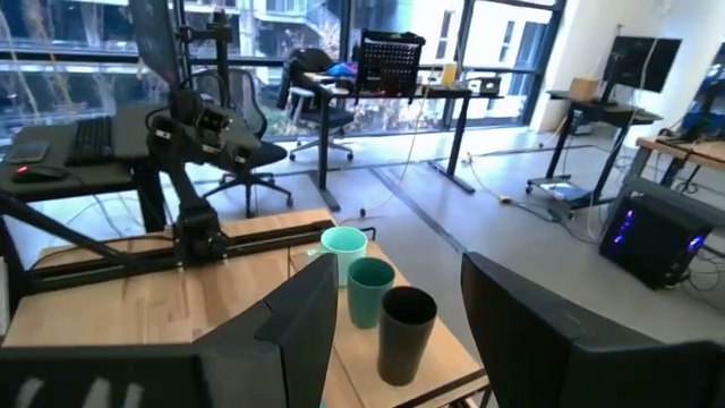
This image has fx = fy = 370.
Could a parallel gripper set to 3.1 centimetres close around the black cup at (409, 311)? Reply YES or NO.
NO.
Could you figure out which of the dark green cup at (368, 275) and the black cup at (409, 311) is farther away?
The dark green cup.
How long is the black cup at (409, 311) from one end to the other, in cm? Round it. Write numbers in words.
Fifteen centimetres.
